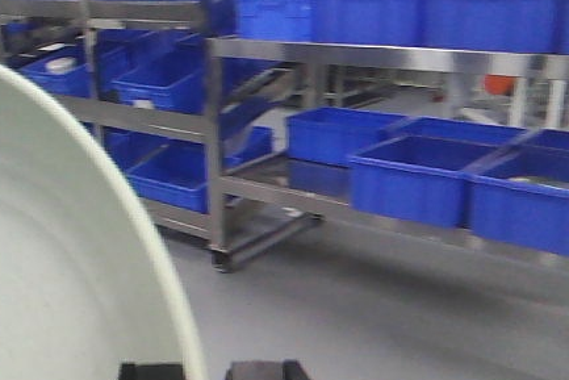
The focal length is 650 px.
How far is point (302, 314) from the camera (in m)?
2.17
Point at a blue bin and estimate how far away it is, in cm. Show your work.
Pixel: (409, 176)
Edges: (351, 170), (468, 186)
Span in pixels = sqrt((468 - 351)^2 + (186 - 170)^2) = 118 px
Real span: about 33.0 cm
Depth = focal length * real span / span in pixels = 650 * 33.0 / 118 = 181.8 cm
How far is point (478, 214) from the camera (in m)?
1.74
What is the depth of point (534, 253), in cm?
168.8
